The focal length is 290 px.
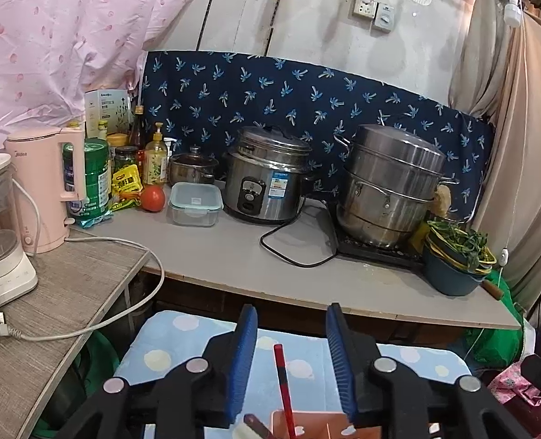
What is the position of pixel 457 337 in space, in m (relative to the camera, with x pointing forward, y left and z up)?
(0.748, -0.626, -0.392)

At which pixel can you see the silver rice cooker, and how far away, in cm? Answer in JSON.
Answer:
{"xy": [268, 175], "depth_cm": 78.1}

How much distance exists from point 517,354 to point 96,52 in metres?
1.816

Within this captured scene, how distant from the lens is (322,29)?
94.2 centimetres

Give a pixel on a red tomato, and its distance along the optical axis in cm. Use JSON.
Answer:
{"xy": [152, 198], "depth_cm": 76.9}

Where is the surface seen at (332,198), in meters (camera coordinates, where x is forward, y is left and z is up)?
(1.142, -0.250, 0.086)

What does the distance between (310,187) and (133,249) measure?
0.751 m

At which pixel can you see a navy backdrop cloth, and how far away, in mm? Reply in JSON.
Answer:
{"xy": [291, 89], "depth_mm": 946}

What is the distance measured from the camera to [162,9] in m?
0.785

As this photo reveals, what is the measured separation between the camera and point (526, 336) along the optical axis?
723 millimetres

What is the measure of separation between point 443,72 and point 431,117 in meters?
0.280

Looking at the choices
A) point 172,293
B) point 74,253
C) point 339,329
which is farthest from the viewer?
point 172,293

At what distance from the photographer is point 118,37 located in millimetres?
694

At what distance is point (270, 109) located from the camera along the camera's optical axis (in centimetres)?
98.5

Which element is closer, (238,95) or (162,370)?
(162,370)

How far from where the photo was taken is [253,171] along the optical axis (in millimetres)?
783

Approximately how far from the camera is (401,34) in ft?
2.990

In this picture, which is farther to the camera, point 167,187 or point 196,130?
point 196,130

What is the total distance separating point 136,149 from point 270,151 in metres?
0.436

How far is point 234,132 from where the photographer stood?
1.048 m
